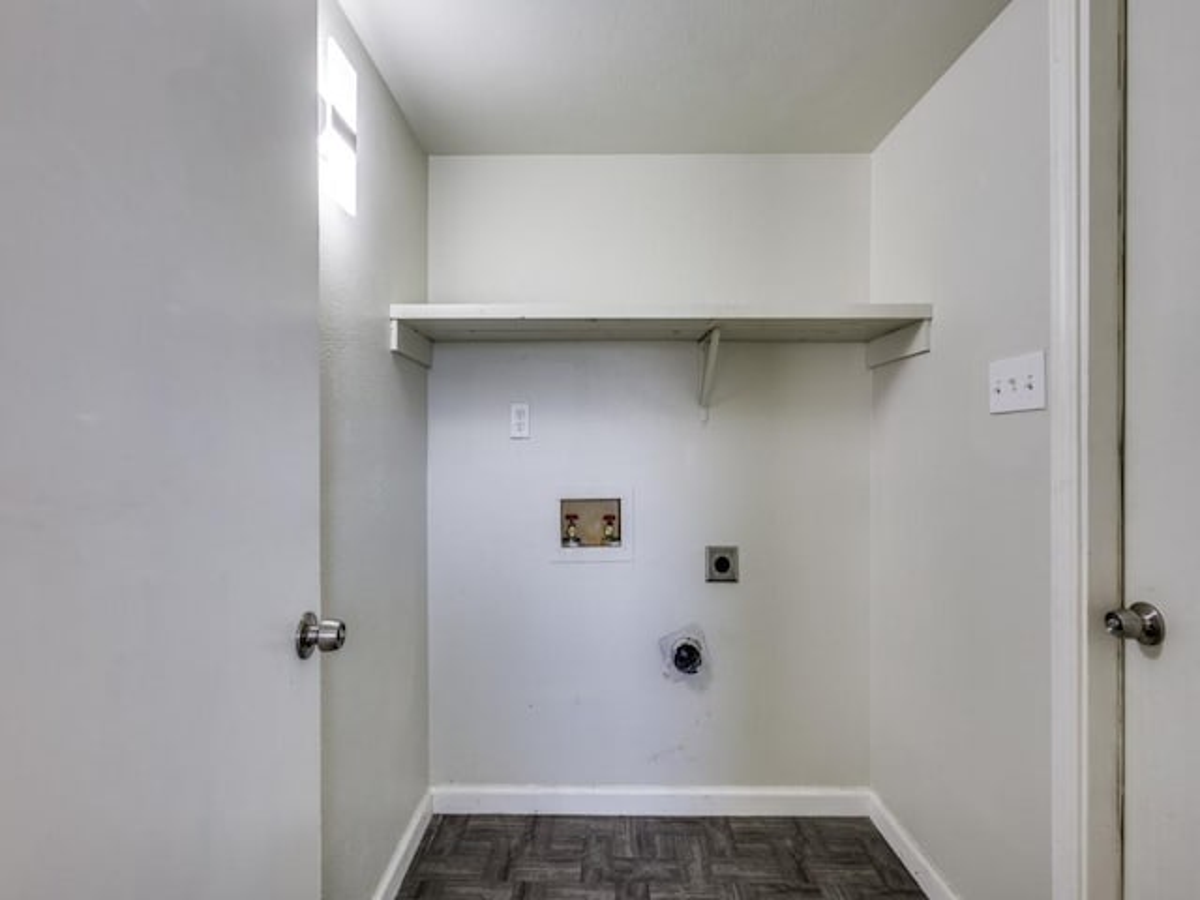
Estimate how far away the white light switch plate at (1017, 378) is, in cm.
116.1
